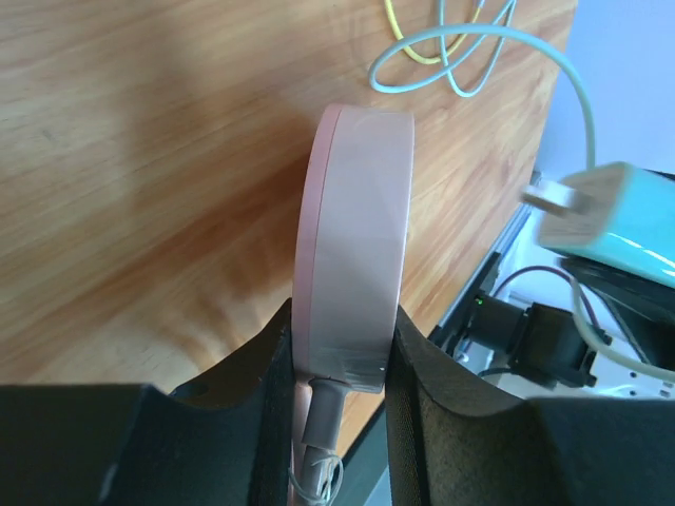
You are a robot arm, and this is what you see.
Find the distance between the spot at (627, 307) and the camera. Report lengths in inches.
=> ~5.9 inches
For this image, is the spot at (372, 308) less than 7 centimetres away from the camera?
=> No
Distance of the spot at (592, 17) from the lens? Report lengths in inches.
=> ~21.0 inches
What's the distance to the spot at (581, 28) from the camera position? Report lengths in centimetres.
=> ~54.7 centimetres
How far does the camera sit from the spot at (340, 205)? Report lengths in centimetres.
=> ~10.5 centimetres
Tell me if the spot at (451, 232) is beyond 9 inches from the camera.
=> Yes
